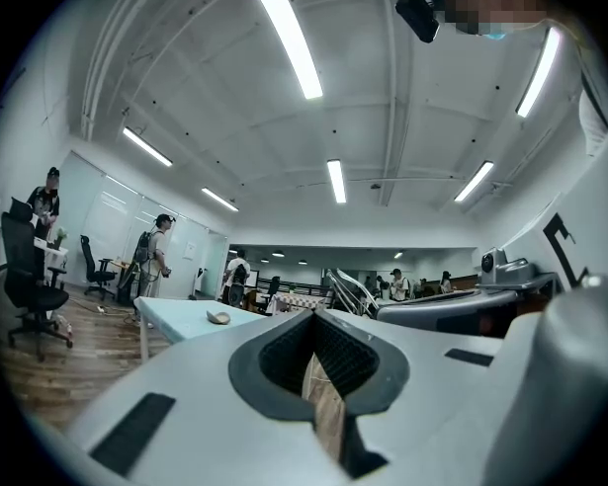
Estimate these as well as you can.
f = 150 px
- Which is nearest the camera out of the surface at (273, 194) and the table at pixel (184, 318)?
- the table at pixel (184, 318)
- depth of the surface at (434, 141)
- 1.71 m
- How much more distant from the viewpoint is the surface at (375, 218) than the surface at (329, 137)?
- 1.39 m
